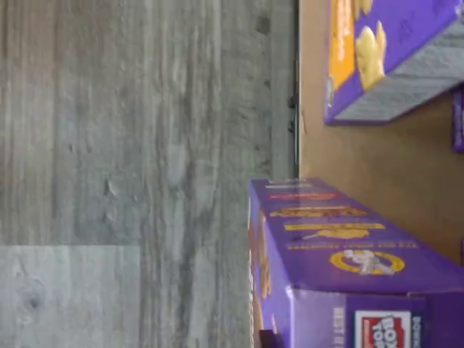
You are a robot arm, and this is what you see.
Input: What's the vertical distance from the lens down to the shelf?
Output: 34.8 cm
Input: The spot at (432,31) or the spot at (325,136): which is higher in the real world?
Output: the spot at (432,31)
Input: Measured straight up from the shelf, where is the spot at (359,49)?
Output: 9.6 cm
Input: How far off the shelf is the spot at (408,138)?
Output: 0.0 cm
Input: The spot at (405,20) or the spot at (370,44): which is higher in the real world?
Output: the spot at (405,20)
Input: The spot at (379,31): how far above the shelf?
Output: 12.7 cm
